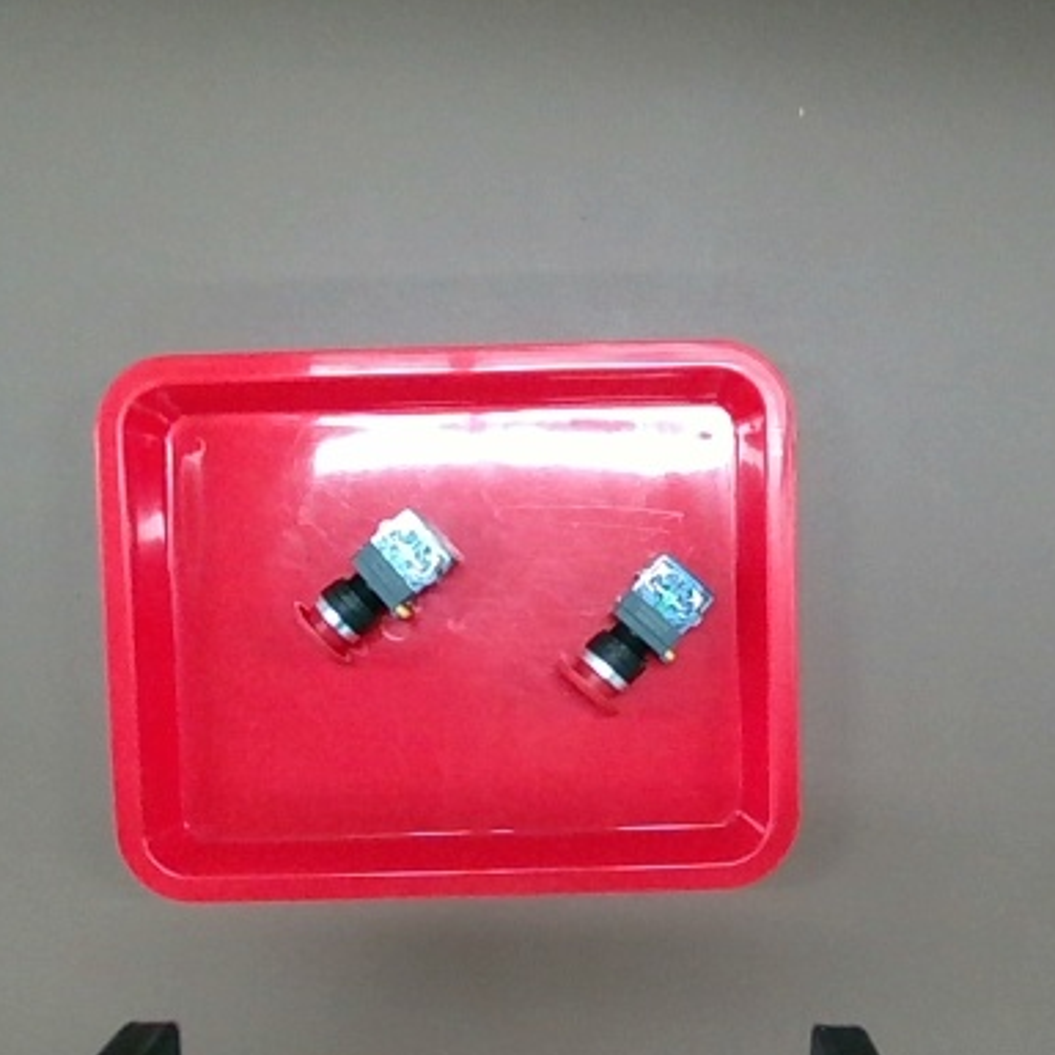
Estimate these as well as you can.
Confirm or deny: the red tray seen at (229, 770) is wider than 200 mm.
yep
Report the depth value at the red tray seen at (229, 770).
around 539 mm
